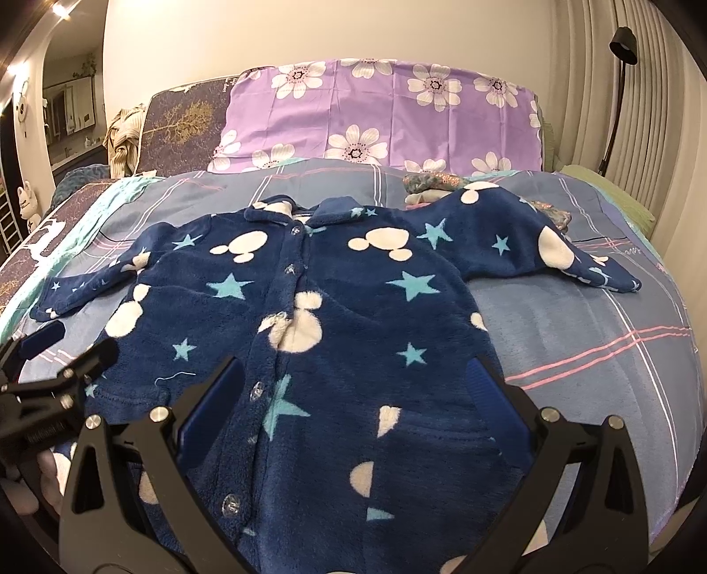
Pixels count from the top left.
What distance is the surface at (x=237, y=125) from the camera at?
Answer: Roughly 95.6 cm
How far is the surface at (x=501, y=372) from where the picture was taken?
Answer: Roughly 20.9 cm
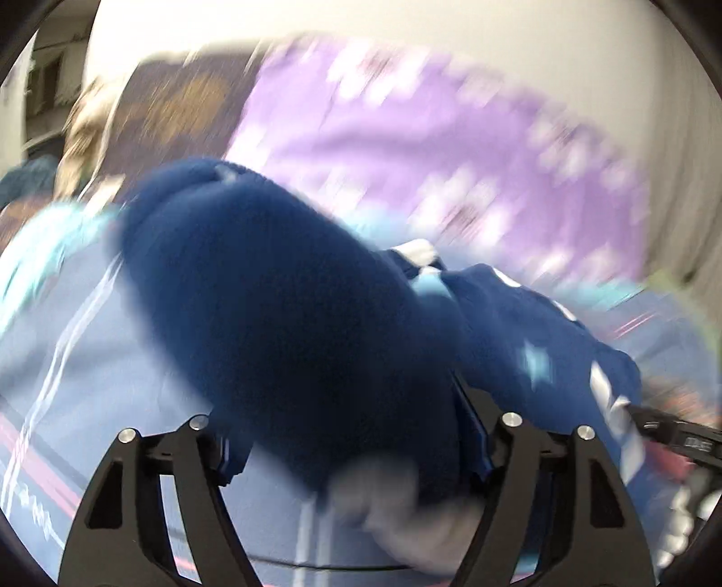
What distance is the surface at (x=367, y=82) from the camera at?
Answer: Roughly 56.8 cm
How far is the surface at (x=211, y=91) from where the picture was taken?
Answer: Roughly 54.3 cm
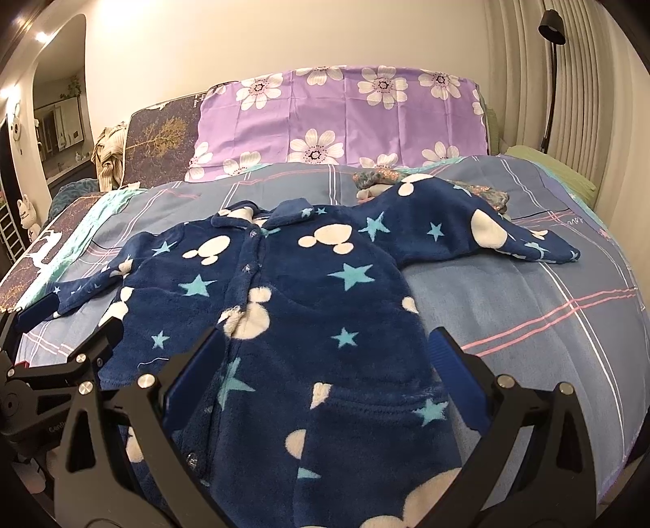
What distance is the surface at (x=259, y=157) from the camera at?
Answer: Roughly 100.6 cm
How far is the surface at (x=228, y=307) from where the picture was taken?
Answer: Roughly 26.4 cm
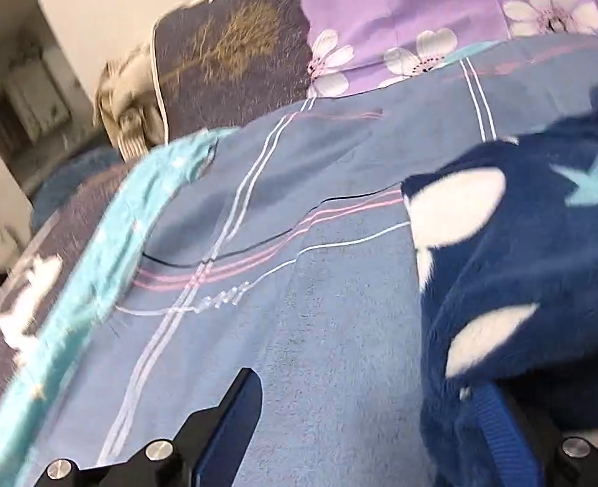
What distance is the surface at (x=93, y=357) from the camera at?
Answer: Roughly 34.5 cm
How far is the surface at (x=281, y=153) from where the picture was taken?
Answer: Roughly 52.2 cm
